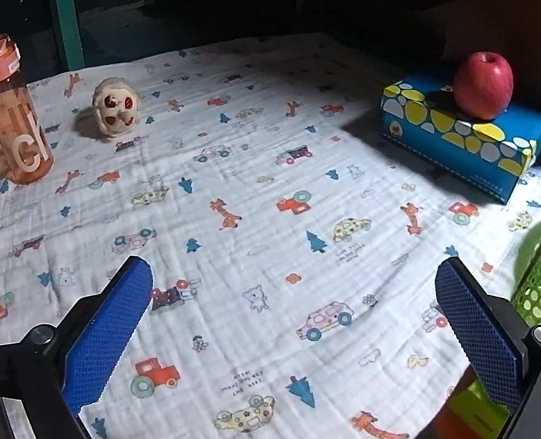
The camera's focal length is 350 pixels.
Input: Find out if the surface at (170, 250) is farther than 0.2 meters from the camera
Return a boolean.
Output: true
Input: What's the camera depth reading for the surface at (202, 251)? Report lengths in metres.
Output: 0.368 meters
Input: The surface at (311, 245) vs the surface at (424, 330): is the first one nearer the camera? Return a boolean.
Output: false
Input: How much farther into the scene does the surface at (279, 46) lie than the surface at (170, 234)? Report lengths in metres.
Output: 0.383 meters
Input: is the camera less than 1 meter away from the surface at (433, 136)
Return a boolean.
Output: true
